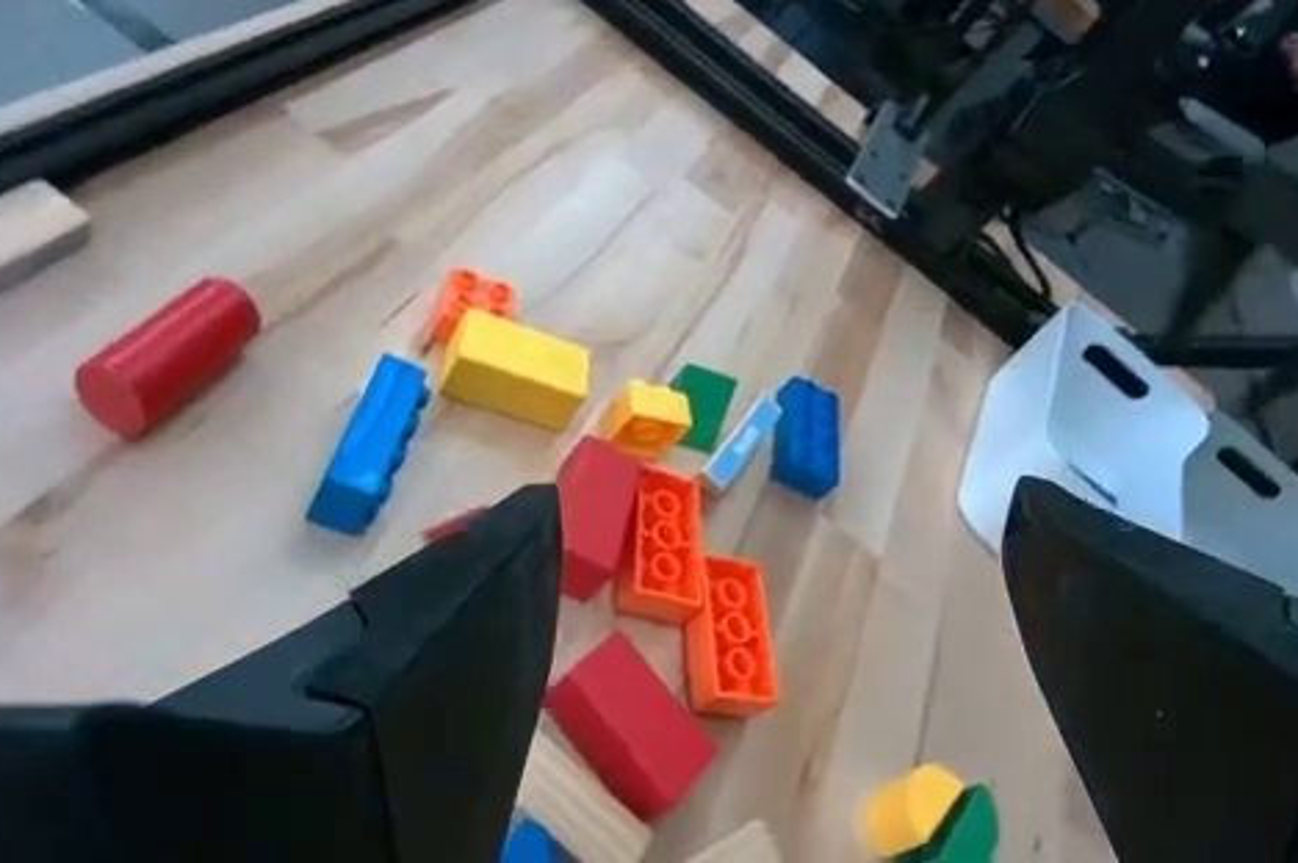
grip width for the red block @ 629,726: 0.038 m
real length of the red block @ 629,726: 0.059 m
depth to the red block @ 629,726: 0.325 m
